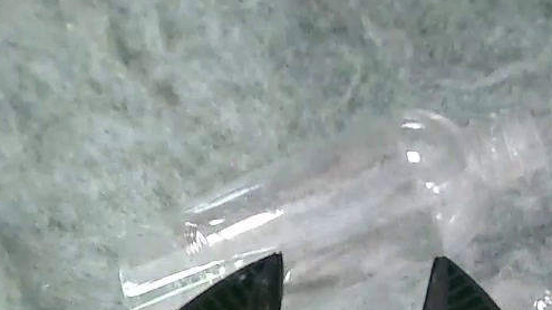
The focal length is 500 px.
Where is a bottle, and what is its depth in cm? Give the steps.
Position in the image: (396, 168)
Edge pixels: (121, 258), (543, 150)
Apparent size = √((543 − 121)² + (258 − 150)²) = 436 px
Actual size ≈ 13.4 cm
Distance = focal length × actual size ÷ apparent size = 500 × 13.4 ÷ 436 = 15.4 cm
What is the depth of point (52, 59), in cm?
13.2
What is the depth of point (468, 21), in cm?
13.2
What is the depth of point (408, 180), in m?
0.152
